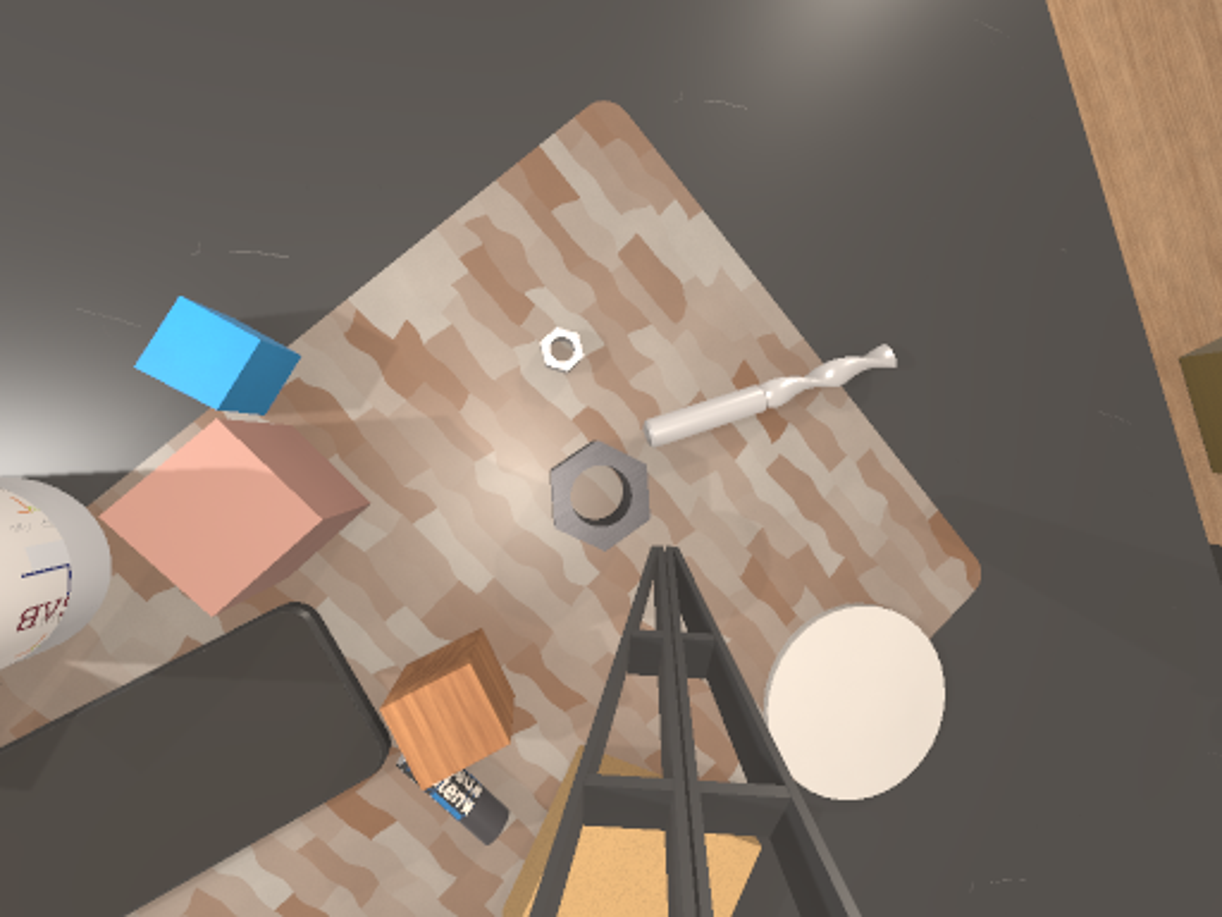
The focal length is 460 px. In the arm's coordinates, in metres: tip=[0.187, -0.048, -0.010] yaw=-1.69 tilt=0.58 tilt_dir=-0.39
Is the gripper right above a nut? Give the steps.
Nut: pixel (633, 507)
Going straight down, the gripper lands at: (620, 523)
Offset right in the picture ≈ 0.005 m
Offset up in the picture ≈ 0.007 m
Picture right, in the arm's axes = (cos(yaw), sin(yaw)) = (cos(-1.69), sin(-1.69)) = (-0.119, -0.993)
Picture up, in the arm's axes = (-sin(yaw), cos(yaw)) = (0.993, -0.119)
Move = offset right · picture right + offset up · picture up = 0.005 · (-0.119, -0.993) + 0.007 · (0.993, -0.119) = (0.006, -0.006) m
Target = tip + move = (0.187, -0.048) + (0.006, -0.006) = (0.193, -0.054) m
Distance to move = √(0.006² + (-0.006)²) = 0.008 m
Lined up (within 0.02 m)? 0.008 < 0.02, so yes
